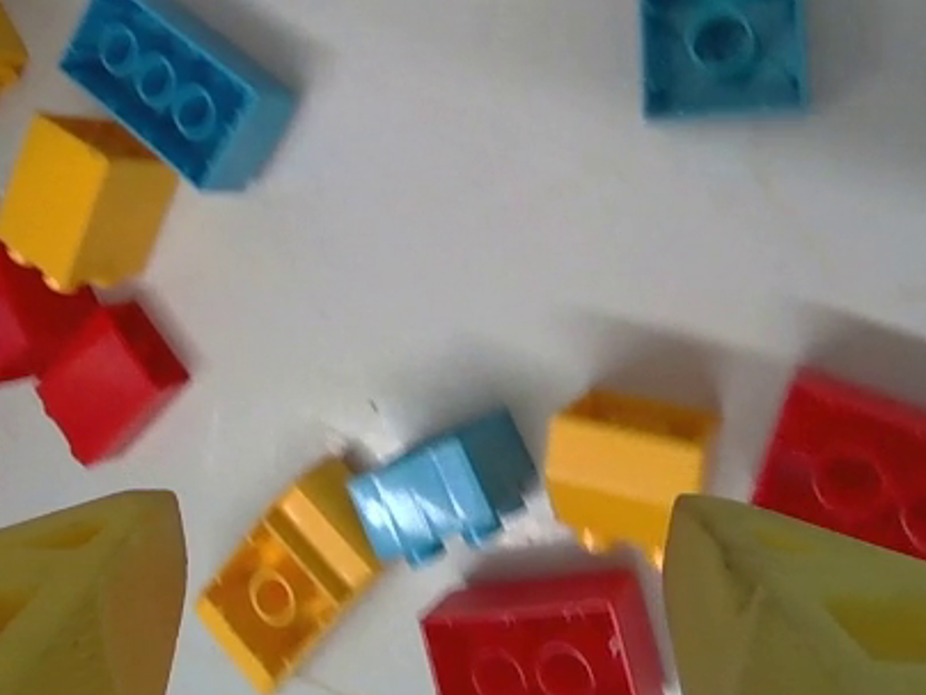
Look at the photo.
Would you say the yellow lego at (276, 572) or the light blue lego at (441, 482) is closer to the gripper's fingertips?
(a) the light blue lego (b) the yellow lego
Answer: a
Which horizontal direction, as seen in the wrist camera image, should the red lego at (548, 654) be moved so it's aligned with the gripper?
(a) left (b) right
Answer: a
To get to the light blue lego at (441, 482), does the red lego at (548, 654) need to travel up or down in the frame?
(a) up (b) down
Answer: a
